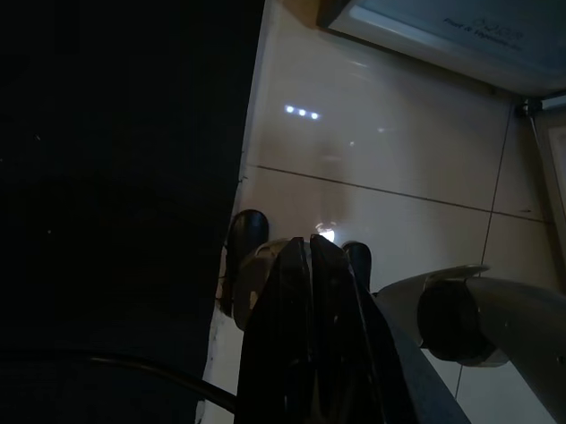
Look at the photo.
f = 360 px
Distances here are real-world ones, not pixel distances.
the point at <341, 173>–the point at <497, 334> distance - 17.3 inches
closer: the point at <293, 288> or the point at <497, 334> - the point at <293, 288>
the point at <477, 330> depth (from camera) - 11.5 inches
